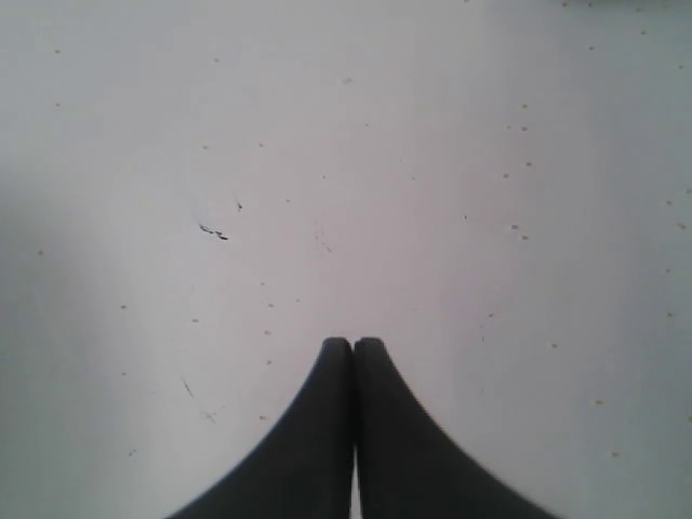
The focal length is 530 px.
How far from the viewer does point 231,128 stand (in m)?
0.252

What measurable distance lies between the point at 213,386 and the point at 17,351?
8.9cm

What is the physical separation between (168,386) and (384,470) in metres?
0.189

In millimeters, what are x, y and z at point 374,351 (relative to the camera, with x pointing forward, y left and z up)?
(107, -6, -23)

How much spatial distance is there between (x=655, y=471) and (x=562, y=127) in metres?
0.153

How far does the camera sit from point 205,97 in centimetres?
25.4

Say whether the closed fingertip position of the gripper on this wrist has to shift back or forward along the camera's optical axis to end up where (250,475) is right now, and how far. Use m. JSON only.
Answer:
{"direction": "back", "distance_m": 0.052}

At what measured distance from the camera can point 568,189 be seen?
243 mm

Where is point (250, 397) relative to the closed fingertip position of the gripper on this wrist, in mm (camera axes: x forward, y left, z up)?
(113, 43, -39)

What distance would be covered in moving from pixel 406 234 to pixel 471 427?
0.088m

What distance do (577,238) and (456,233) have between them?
2.10 inches

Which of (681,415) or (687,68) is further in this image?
(687,68)

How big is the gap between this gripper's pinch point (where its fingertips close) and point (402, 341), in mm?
119

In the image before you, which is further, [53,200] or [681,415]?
[53,200]

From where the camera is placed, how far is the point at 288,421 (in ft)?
0.270

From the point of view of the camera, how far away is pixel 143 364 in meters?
0.236

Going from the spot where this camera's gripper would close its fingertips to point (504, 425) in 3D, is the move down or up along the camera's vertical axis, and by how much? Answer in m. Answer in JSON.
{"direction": "down", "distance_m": 0.049}

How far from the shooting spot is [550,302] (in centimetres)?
23.6

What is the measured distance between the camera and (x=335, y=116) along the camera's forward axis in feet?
0.823

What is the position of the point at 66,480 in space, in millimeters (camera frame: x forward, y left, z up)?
(230, 119, -105)

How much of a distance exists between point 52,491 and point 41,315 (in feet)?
0.247

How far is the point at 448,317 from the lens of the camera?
0.236 meters

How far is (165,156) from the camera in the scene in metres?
0.250

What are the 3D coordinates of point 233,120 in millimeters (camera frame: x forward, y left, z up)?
(252, 53, 54)
